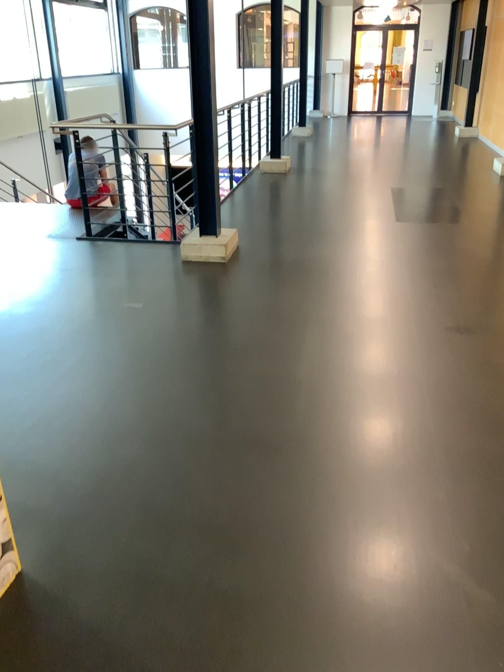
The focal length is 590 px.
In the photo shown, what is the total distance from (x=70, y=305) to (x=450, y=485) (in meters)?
2.67

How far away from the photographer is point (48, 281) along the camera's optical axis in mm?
4341

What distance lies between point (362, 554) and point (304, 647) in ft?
1.33

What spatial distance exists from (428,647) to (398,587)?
0.21 meters

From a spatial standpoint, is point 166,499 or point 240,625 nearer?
point 240,625

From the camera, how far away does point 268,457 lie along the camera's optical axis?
243 centimetres

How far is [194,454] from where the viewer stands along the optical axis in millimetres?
2450

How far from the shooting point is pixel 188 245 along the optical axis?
15.8 ft

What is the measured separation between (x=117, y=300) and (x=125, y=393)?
1.24 m

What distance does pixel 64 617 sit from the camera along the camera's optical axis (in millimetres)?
1752

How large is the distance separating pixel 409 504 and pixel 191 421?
1012 mm

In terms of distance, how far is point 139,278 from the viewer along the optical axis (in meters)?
4.36

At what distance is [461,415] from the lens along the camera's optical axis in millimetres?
2676

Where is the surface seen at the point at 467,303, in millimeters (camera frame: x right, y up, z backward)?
(1415, 217, -3859)

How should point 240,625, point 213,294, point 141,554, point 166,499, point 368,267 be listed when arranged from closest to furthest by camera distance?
1. point 240,625
2. point 141,554
3. point 166,499
4. point 213,294
5. point 368,267

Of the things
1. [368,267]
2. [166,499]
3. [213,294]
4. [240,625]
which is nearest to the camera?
[240,625]

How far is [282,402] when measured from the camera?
2.80 meters

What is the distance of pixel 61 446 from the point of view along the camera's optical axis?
98.5 inches

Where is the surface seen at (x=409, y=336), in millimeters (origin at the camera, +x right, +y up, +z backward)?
(920, -1, -3436)

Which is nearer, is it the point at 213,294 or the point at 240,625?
the point at 240,625

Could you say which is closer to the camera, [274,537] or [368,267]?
[274,537]

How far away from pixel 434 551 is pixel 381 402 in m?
0.93

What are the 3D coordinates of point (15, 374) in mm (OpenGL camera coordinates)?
(-1235, -202, -3075)
